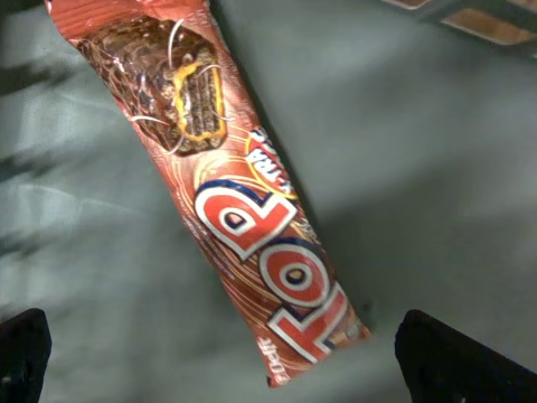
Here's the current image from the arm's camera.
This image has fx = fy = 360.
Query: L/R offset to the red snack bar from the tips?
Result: Left 0.023 metres.
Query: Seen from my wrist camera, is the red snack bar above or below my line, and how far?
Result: Up 0.067 metres.
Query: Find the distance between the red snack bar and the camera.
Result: Approx. 0.117 metres.
